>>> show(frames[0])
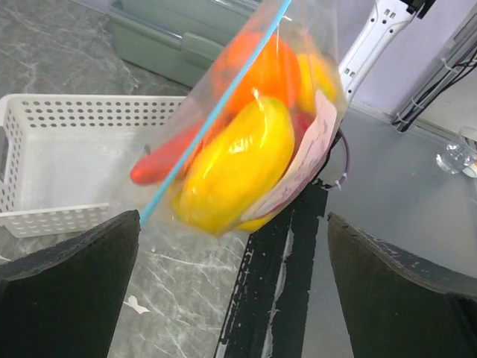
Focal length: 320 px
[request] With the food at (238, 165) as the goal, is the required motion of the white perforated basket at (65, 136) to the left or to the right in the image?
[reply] right
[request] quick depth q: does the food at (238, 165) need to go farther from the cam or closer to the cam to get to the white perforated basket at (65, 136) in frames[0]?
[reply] farther
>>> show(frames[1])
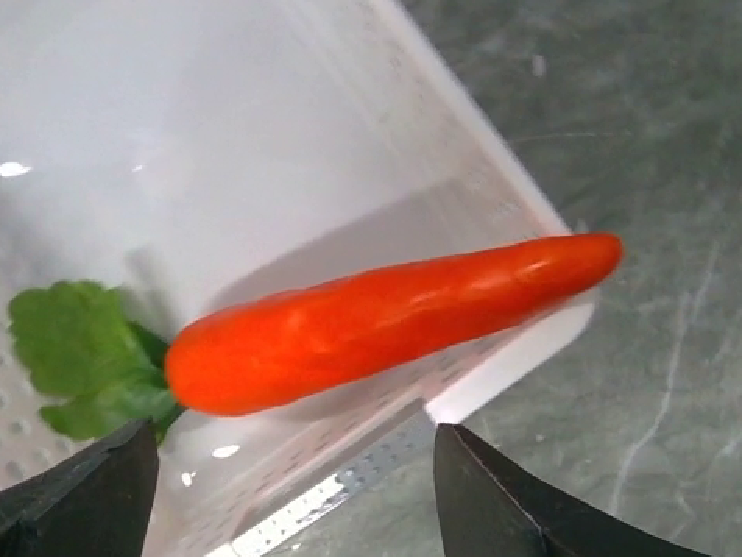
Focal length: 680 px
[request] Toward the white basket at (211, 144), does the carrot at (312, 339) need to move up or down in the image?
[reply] up
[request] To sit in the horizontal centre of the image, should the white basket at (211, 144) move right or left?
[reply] right
